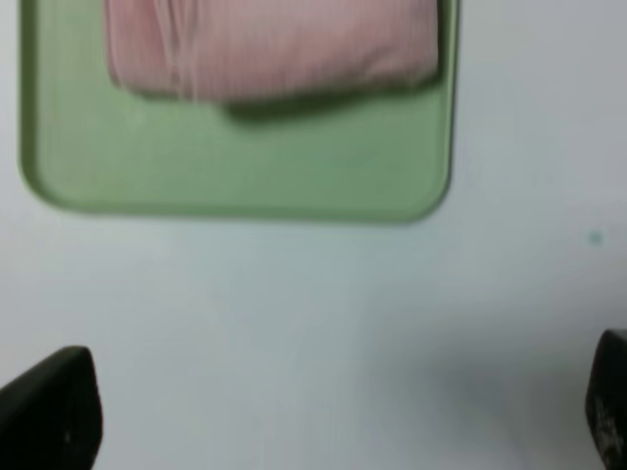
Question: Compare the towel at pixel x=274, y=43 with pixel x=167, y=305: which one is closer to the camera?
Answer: the towel at pixel x=274, y=43

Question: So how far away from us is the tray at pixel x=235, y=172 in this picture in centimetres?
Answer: about 38.4 centimeters

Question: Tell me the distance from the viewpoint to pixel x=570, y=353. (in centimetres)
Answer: about 38.3 centimeters

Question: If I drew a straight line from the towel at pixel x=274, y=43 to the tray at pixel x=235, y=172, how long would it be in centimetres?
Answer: about 9.7 centimeters

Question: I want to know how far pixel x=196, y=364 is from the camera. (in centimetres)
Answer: about 39.3 centimeters

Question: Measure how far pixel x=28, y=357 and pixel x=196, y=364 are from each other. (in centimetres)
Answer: about 11.1 centimeters

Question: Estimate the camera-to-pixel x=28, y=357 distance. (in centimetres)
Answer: about 39.8 centimeters

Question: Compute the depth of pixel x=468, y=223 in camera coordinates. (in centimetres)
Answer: about 38.1 centimeters

